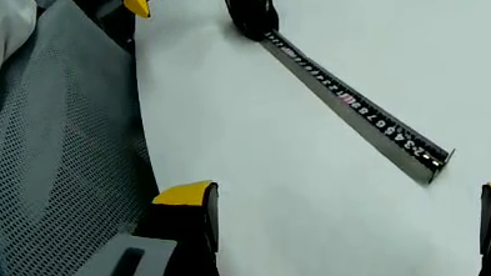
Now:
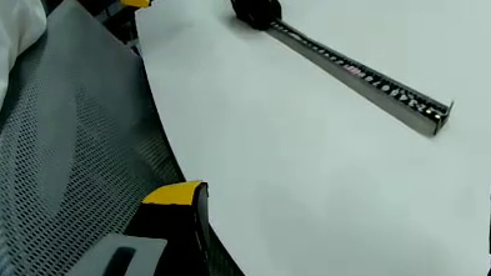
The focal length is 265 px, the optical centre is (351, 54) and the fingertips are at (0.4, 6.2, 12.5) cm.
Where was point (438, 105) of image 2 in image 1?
[438, 151]
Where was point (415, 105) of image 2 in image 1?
[411, 147]
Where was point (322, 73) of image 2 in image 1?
[314, 97]
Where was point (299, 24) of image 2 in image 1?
[294, 37]
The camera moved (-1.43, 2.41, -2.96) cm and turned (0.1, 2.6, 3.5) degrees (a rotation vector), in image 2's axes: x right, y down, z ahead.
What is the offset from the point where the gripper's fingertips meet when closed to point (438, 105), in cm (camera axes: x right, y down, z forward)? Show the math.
In image 1: (438, 151)
Lens distortion: too large to triangulate
Depth ~ 21.6 cm
Right of the camera ~ 7.5 cm
Down from the camera ~ 4.4 cm
Offset = (right, down, depth) - fingertips = (7.5, 4.4, 21.6) - (0.4, 6.2, 12.5) = (7.1, -1.8, 9.1) cm
Between the fingers? no
